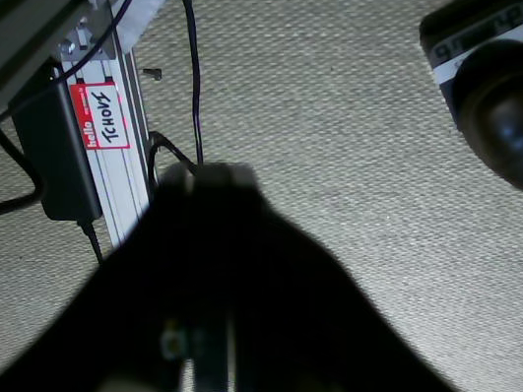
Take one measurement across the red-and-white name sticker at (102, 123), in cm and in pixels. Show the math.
Physical size ≈ 6.6 cm
Endpoints: (94, 84), (107, 148)
Apparent size = √((107 - 94)² + (148 - 84)²) = 65 px
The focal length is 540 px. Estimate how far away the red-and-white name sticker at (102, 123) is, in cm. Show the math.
Distance from the camera = focal length × physical size / apparent size = 540 × 6.6 / 65 = 54.8 cm
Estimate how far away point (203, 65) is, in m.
0.57
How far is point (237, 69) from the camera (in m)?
0.57
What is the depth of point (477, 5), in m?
0.51
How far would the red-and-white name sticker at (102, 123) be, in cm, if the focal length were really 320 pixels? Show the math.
Distance from the camera = focal length × physical size / apparent size = 320 × 6.6 / 65 = 32.5 cm
